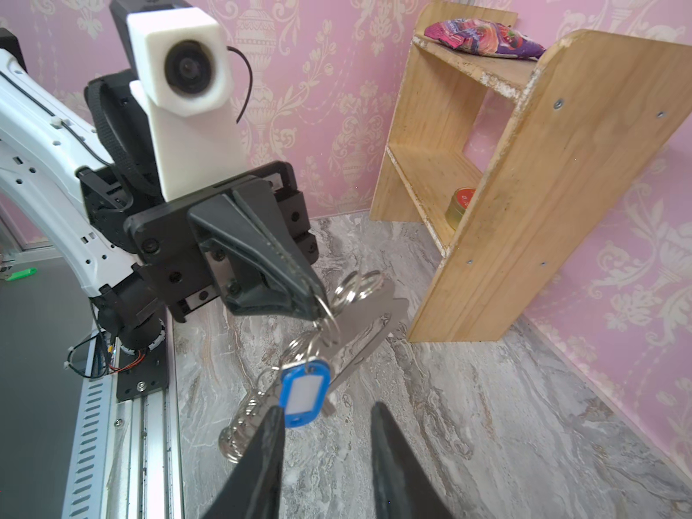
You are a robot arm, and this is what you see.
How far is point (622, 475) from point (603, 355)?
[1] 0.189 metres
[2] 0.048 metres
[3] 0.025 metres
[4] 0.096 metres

[1]

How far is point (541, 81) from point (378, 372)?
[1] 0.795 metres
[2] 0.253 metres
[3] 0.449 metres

[3]

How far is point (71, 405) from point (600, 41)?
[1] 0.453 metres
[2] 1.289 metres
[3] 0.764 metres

[3]

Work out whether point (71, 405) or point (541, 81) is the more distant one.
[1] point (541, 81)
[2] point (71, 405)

[2]

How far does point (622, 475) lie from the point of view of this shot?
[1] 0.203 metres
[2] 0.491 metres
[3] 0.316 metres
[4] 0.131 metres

[2]

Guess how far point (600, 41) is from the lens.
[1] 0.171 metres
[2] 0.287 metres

[2]

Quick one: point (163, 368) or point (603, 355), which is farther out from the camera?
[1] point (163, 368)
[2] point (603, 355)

[2]

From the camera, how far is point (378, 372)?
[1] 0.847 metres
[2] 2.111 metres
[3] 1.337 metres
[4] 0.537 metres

[4]

